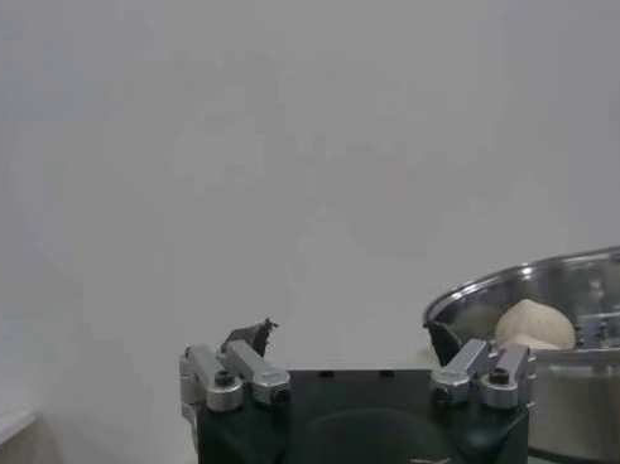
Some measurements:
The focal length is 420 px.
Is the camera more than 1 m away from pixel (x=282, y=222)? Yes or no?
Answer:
no
